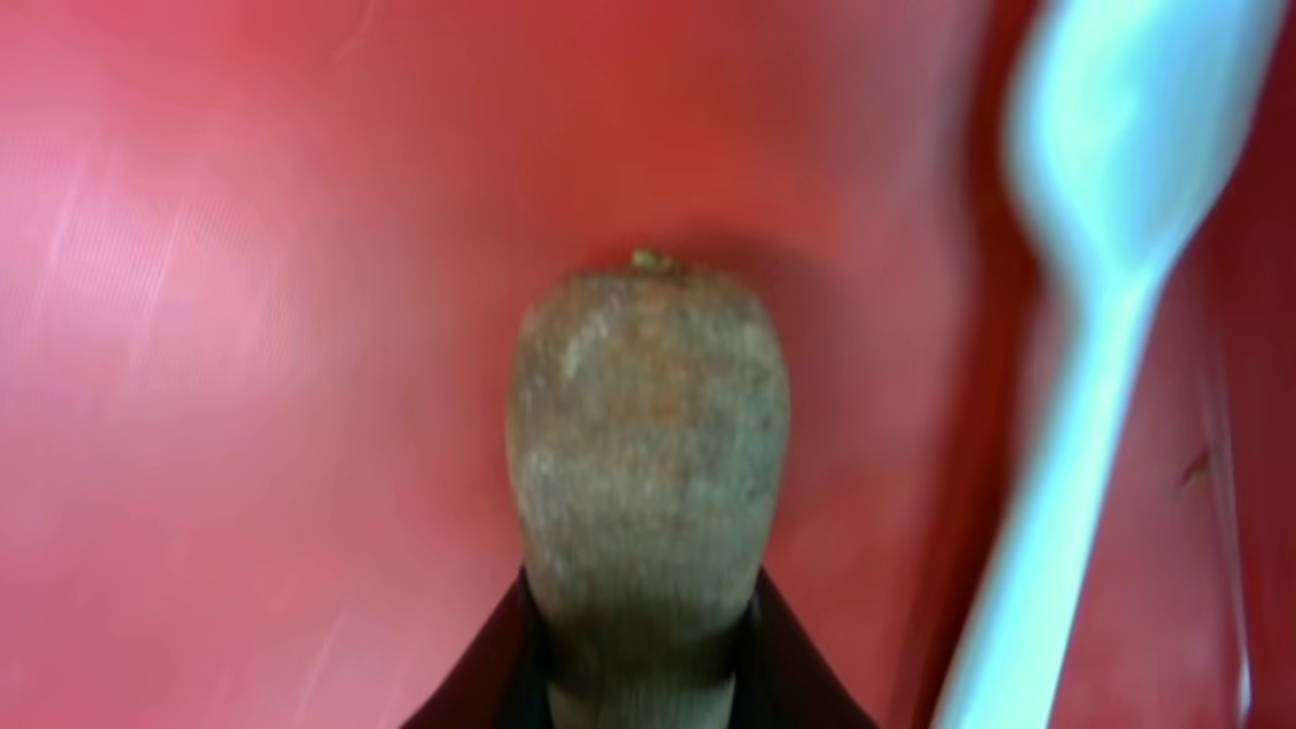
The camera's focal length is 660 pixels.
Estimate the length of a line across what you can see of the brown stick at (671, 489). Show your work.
Real size ≈ 3.2 cm
Opposite edges: (513, 489), (778, 489)
Apparent size = 778 - 513 = 265 px
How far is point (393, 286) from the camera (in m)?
0.095
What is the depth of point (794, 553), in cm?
11.2
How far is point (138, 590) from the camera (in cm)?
10.1
